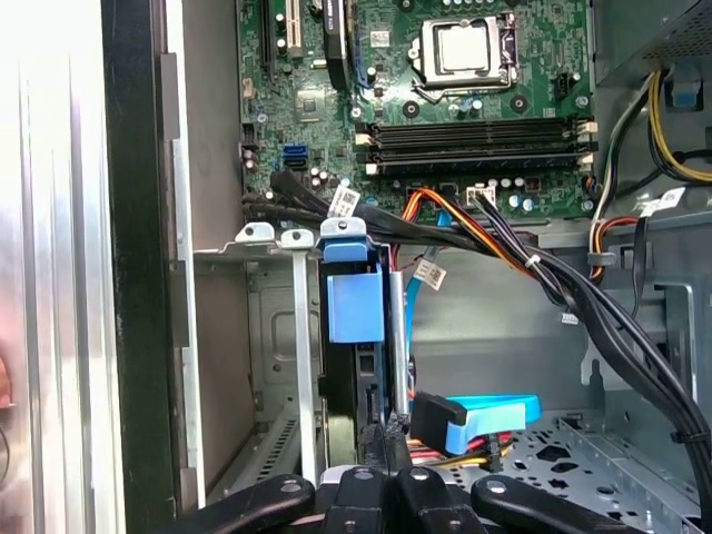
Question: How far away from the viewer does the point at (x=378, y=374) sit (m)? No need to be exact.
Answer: Looks like 0.18m.

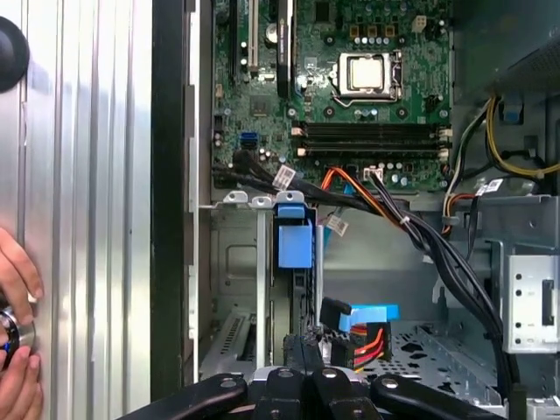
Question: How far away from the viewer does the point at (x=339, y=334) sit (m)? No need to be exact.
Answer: Looks like 0.17m.

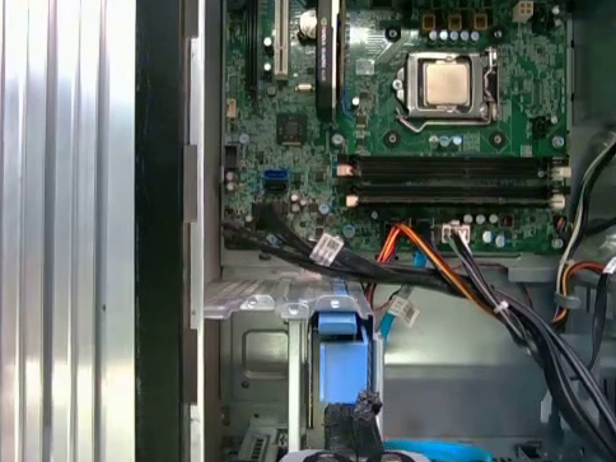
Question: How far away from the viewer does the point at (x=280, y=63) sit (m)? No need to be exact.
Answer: Looks like 0.35m.

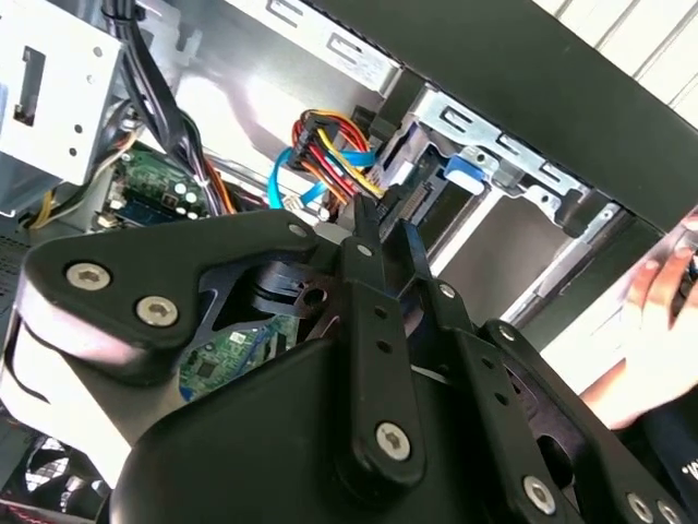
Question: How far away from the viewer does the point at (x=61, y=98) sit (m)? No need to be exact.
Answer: Looks like 0.15m.

